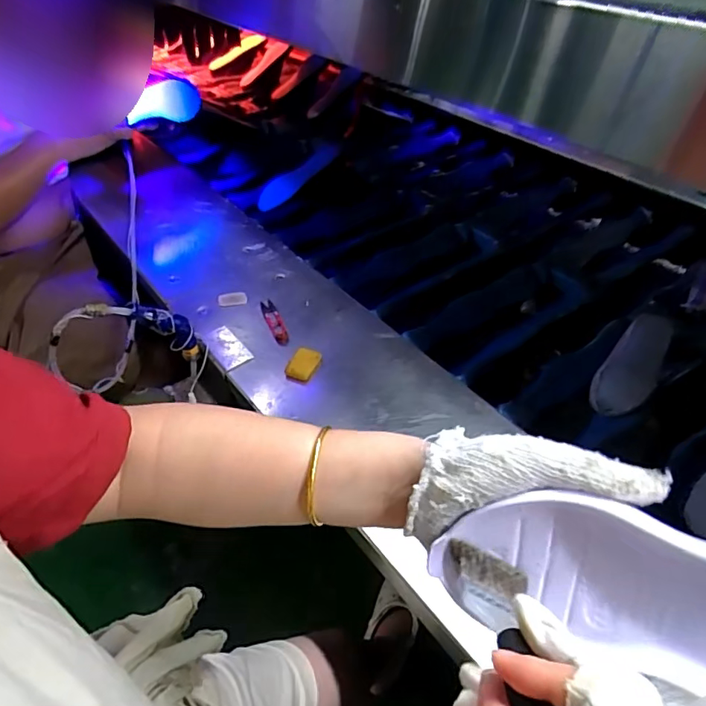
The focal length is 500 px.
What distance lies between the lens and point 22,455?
0.812ft

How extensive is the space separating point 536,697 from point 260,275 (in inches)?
28.41

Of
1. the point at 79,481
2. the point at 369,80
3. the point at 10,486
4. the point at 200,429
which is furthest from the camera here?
the point at 369,80

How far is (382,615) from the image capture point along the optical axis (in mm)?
1063

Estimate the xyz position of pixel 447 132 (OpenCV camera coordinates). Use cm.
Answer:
(27.6, -64.4, 146.0)

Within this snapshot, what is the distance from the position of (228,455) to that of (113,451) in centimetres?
6.5

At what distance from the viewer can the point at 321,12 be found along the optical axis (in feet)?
2.12

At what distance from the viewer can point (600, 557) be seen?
0.25 metres

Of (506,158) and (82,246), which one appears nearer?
(82,246)

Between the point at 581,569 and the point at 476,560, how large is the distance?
0.05 meters

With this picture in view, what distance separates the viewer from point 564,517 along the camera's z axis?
260 millimetres

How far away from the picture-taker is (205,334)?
73.1cm

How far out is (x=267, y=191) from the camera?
1101 mm

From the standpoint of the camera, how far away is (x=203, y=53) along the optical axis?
1791 mm

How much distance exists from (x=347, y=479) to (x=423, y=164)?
1.24 meters

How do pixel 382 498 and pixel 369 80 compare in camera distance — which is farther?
pixel 369 80

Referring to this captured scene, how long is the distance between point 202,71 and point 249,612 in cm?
185.2

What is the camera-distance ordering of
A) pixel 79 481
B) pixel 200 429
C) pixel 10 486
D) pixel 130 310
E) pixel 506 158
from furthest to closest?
pixel 506 158 > pixel 130 310 > pixel 200 429 > pixel 79 481 > pixel 10 486

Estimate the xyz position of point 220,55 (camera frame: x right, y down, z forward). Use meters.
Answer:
(-0.468, -1.052, 1.766)

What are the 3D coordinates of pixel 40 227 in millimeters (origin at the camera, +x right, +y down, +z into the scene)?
(-638, -256, 1019)

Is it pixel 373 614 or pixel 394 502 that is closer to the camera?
pixel 394 502

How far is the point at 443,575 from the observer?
0.28 meters

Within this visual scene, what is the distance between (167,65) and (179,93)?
1.10 meters
